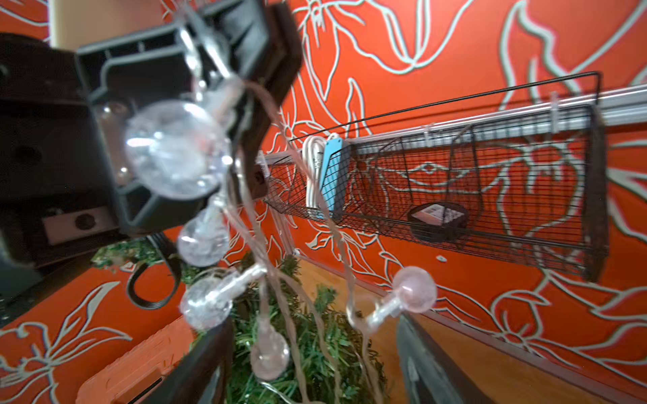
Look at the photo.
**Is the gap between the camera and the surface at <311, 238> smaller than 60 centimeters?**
no

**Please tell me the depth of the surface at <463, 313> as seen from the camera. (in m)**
The distance between the lens and the surface at <463, 313> is 0.494 meters.

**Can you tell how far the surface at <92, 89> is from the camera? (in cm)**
Measured from the camera, the surface at <92, 89> is 8.4 centimeters away.

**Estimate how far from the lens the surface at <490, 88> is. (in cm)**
The camera is separated from the surface at <490, 88> by 31.5 centimeters.

